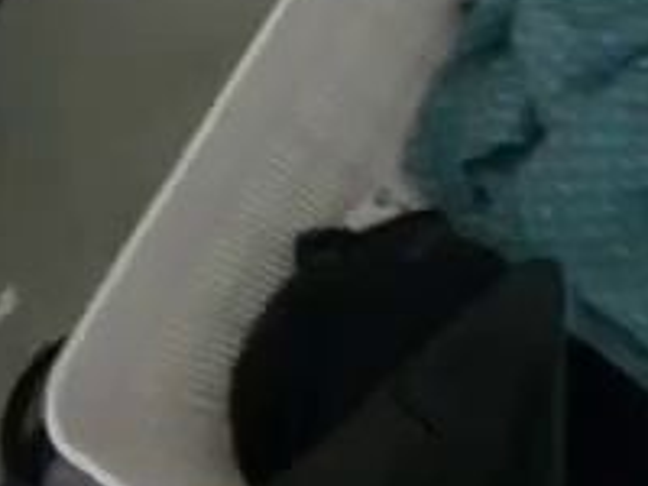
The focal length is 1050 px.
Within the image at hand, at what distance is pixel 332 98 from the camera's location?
0.39 meters

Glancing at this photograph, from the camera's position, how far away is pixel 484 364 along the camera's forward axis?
0.263 feet

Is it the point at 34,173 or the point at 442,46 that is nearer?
the point at 442,46

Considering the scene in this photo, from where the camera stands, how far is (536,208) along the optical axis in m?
0.35

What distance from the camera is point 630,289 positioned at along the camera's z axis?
33.0cm

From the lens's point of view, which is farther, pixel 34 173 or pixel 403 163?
pixel 34 173

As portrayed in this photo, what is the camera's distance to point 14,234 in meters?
1.94

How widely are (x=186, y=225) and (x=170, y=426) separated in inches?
2.66

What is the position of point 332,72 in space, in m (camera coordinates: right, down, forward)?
(0.004, -0.062, 0.386)

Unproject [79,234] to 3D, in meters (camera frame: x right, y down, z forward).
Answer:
(-0.388, -0.019, 1.863)

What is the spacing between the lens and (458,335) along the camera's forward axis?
87 mm

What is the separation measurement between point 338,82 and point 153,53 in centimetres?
163.8

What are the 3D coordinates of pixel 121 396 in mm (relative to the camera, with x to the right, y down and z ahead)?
(-61, 48, 361)

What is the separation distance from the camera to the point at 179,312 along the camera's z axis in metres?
0.37

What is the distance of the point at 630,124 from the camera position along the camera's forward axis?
343mm

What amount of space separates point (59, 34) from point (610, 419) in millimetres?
1949

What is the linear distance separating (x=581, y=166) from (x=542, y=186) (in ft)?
0.05

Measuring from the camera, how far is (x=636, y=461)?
324 mm

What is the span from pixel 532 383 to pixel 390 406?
11mm

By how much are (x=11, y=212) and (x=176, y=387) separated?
1.67 meters
